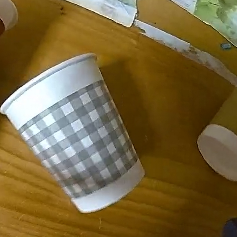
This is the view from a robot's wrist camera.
**I'd like to know the width of the grey-checked paper cup at (80, 135). A rough figure will do. Answer in a sentence.**
The grey-checked paper cup at (80, 135) is roughly 0.06 m across.

**Tell me how long the grey-checked paper cup at (80, 135) is, end to end. A rough figure will do. Answer in a sentence.**
A ruler laid along the grey-checked paper cup at (80, 135) would read about 0.08 m.

**what is distance of the grey-checked paper cup at (80, 135) to the camera
A rough figure will do. Answer in a sentence.**
The grey-checked paper cup at (80, 135) sits 0.15 m from the camera.

